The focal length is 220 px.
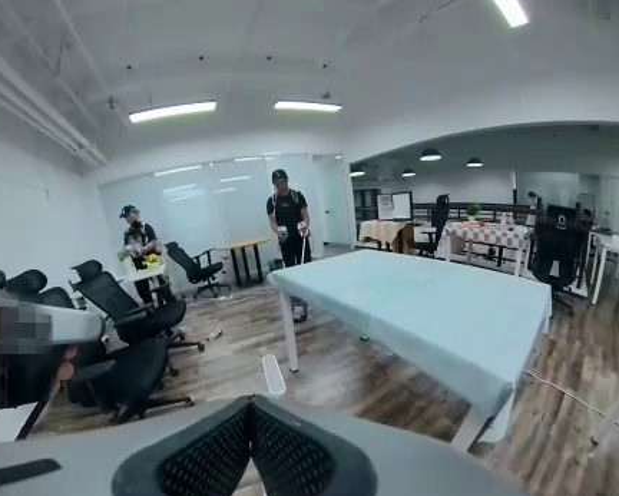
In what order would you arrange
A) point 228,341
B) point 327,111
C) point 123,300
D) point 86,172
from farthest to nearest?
point 327,111
point 86,172
point 228,341
point 123,300

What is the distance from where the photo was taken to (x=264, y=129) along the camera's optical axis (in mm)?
4085

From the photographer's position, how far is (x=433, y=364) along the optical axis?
0.486 m

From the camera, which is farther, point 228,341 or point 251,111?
point 251,111

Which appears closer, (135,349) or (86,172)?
(135,349)

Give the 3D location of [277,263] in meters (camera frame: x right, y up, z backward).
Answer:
(-0.566, -0.261, -3.848)

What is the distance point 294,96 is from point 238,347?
4.369m

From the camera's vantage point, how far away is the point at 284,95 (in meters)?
3.764

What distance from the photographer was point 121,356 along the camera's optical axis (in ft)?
2.838

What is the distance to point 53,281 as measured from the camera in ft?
4.507

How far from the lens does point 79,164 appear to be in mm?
2318

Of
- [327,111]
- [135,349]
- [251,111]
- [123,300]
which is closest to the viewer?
[135,349]

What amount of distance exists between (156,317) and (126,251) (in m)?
0.794

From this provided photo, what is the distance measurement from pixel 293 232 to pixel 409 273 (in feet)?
6.045

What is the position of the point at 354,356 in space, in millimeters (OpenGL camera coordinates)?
(373, -801, -1545)

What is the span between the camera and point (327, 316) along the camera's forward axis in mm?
2233

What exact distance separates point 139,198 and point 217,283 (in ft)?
6.623

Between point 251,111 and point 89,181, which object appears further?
point 251,111

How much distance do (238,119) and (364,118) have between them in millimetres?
2603

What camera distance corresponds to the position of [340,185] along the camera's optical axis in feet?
17.589

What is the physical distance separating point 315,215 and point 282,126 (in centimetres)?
198.1

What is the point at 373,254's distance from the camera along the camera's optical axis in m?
1.489

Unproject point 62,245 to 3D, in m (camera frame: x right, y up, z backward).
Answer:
(-3.034, 0.214, -1.658)
